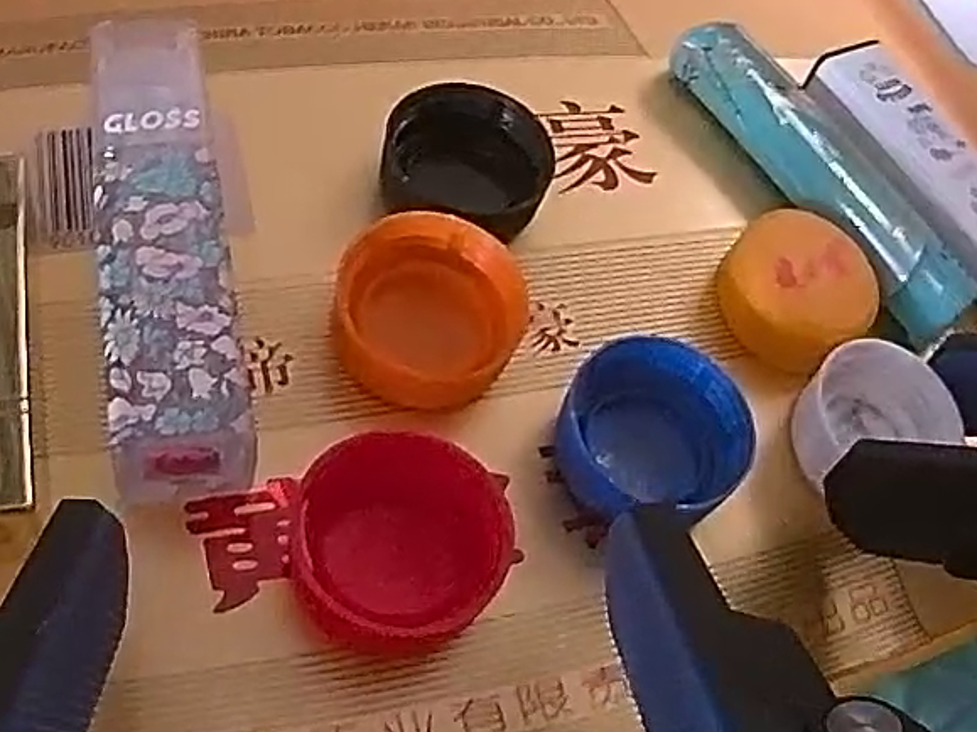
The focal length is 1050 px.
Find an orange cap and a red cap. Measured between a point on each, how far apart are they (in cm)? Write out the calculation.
Orange cap: at (426, 324), depth ≈ 16.6 cm
Red cap: at (407, 530), depth ≈ 14.6 cm
Gap across the image ≈ 2.8 cm
Depth gap = 16.6 − 14.6 = 2.0 cm
Distance = √(gap across the image² + depth gap²) = √(2.8² + 2.0²) = 3.4 cm
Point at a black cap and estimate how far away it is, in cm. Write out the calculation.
Location: (463, 150)
Edges: (385, 134), (549, 179)
Size in pixels = √((549 − 385)² + (179 − 134)²) = 170 px
Physical size ≈ 3.0 cm
Distance = focal length × physical size / size in pixels = 1050 × 3.0 / 170 = 18.5 cm
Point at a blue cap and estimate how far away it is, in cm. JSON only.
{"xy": [650, 424], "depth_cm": 16.1}
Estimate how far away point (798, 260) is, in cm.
17.7
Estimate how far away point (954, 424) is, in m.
0.159
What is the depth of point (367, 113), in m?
0.200
